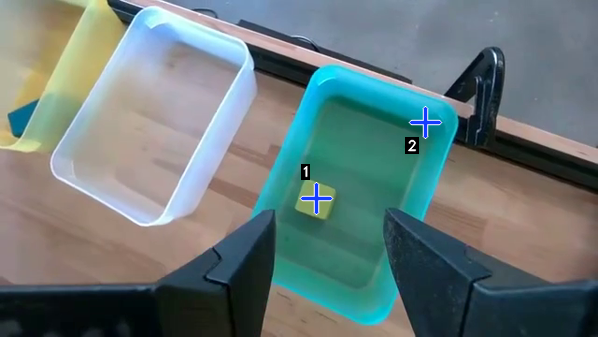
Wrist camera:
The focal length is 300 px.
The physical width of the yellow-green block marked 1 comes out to 3.2 cm.
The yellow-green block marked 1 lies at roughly 27.9 cm from the camera.
